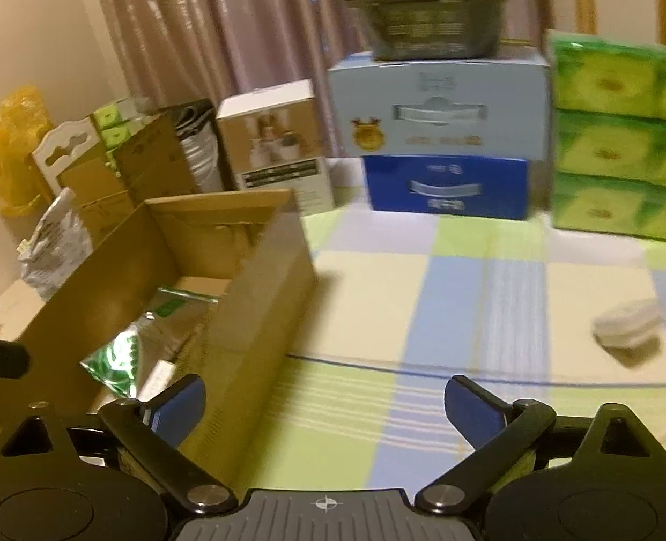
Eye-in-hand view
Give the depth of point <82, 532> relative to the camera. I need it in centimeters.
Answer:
about 4.1 centimetres
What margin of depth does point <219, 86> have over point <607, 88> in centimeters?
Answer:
about 113.9 centimetres
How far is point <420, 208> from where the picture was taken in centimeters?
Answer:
about 55.0 centimetres
